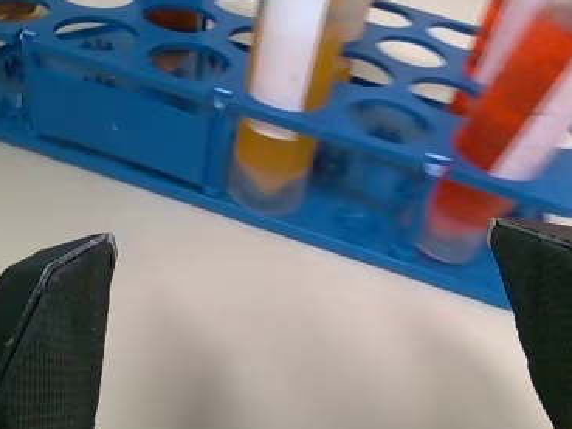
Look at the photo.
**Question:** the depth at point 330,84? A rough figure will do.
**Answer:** 21 centimetres.

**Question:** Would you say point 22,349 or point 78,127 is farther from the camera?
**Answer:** Point 78,127.

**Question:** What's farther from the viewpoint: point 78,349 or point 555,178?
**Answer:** Point 555,178.

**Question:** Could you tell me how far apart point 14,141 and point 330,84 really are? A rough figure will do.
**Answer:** 12 centimetres.

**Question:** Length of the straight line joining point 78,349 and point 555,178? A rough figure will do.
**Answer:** 17 centimetres.

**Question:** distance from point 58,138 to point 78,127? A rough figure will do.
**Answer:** 1 centimetre.

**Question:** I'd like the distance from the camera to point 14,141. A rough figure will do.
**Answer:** 23 centimetres.

